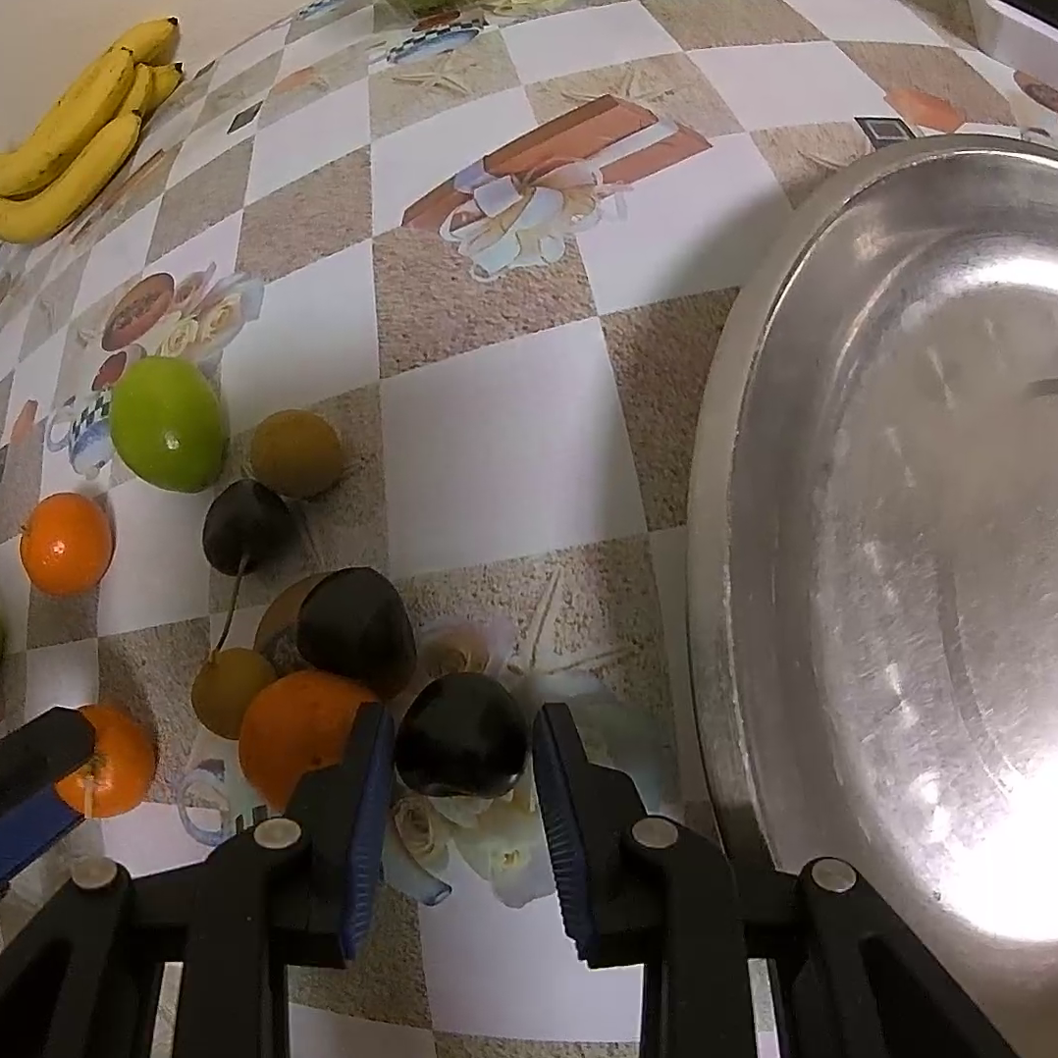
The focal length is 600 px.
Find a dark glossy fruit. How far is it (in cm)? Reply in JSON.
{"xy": [461, 740], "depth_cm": 11.9}
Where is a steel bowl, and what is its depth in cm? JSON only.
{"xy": [969, 514], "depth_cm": 10.0}
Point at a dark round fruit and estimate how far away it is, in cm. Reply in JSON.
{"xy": [249, 527], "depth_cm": 15.4}
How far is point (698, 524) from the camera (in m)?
0.097
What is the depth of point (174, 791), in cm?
17.0
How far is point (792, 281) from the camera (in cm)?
9.9
